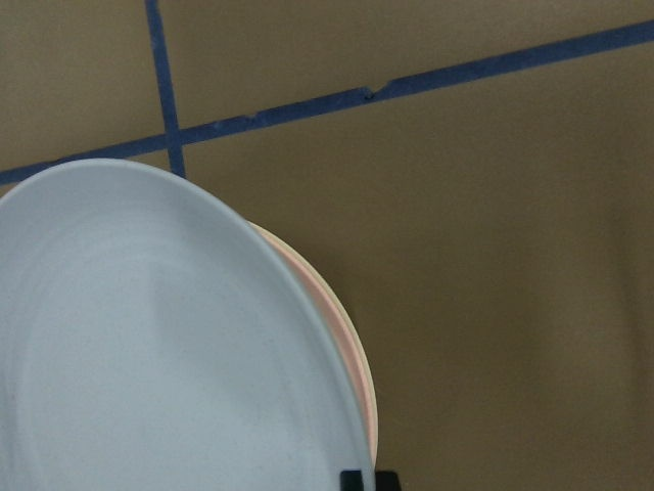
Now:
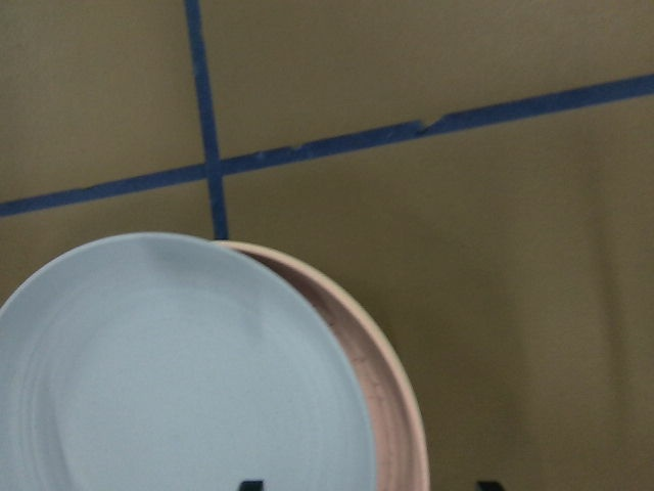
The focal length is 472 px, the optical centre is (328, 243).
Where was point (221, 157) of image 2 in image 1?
[180, 127]
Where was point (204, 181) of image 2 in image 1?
[165, 151]
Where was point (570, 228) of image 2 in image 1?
[509, 187]
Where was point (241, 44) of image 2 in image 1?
[197, 16]
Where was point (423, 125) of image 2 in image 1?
[370, 91]
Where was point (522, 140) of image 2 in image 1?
[464, 103]
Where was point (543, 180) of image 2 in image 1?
[483, 142]
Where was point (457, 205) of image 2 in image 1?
[403, 168]
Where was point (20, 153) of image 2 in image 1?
out of view
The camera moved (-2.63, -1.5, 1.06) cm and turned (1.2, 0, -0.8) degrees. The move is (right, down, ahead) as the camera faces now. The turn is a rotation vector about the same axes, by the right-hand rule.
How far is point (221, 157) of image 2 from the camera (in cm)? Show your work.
Same point in image 1: (180, 127)
Lens distortion: small
With the camera's turn undone = (180, 127) rotated by (-1.2, 0, 0.8) degrees = (182, 135)
Disparity in x = 182 - 221 = -39 px
Pixels from centre = 182 - 328 = -146 px
Depth = (focal length * move right - pixels from centre * move ahead) / disparity = (472 * (-2.63) - (-146) * 1.06) / (-39) = (-1241.36 - (-154.76)) / (-39) = -1086.6 / (-39) = 27.9 cm
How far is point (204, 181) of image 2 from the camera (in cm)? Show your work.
Same point in image 1: (165, 151)
Lens distortion: small
With the camera's turn undone = (165, 151) rotated by (-1.2, 0, 0.8) degrees = (167, 159)
Disparity in x = 167 - 204 = -37 px
Pixels from centre = 167 - 328 = -161 px
Depth = (focal length * move right - pixels from centre * move ahead) / disparity = (472 * (-2.63) - (-161) * 1.06) / (-37) = (-1241.36 - (-170.66)) / (-37) = -1070.7 / (-37) = 28.9 cm
